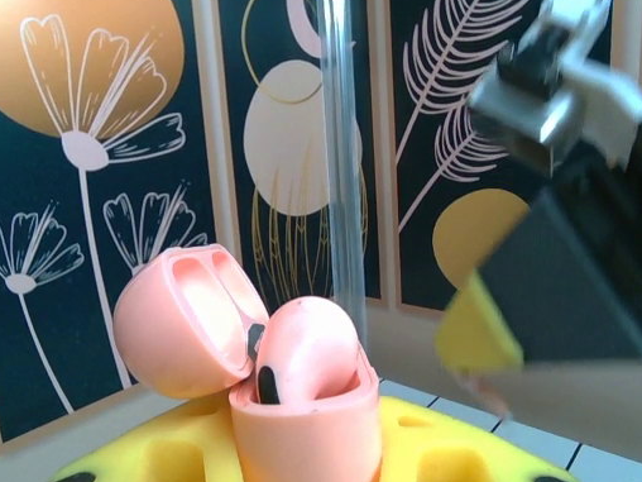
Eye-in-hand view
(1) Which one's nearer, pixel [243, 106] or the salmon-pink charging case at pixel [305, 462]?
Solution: the salmon-pink charging case at pixel [305, 462]
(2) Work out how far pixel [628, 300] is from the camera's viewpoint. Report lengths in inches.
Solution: 6.1 in
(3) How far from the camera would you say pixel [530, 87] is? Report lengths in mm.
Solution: 190 mm
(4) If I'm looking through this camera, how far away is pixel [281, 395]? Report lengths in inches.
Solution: 2.5 in
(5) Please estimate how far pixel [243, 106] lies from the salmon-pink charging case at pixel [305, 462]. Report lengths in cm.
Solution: 70.9 cm
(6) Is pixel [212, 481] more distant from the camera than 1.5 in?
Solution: yes
